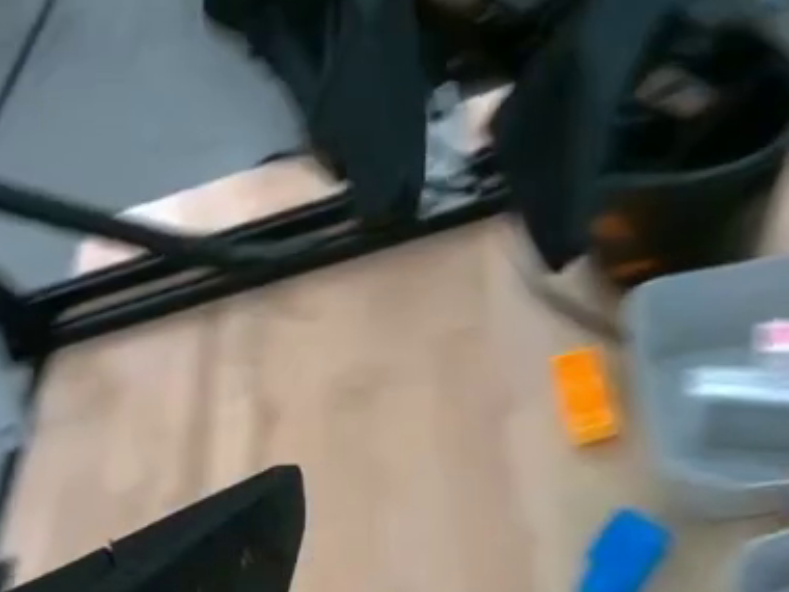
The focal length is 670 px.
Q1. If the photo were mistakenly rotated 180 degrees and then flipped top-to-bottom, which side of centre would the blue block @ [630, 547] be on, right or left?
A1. Left.

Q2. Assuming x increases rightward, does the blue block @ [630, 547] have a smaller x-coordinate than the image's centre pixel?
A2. No.

